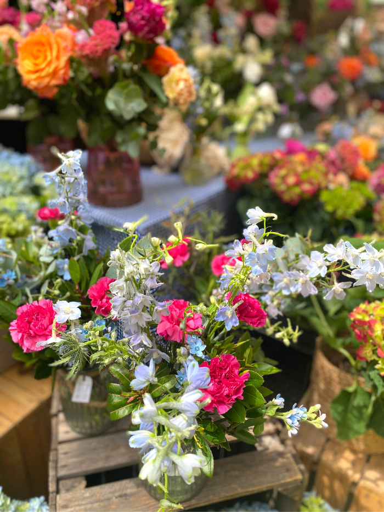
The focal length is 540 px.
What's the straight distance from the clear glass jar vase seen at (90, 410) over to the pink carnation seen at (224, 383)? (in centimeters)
31.0cm or so.
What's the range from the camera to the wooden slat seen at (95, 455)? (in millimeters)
I'd estimate 812mm.
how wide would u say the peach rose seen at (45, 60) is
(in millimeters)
99mm
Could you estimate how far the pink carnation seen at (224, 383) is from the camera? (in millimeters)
582mm, roughly.
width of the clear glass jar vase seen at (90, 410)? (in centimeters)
9.7cm wide.
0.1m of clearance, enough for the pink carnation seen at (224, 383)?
yes
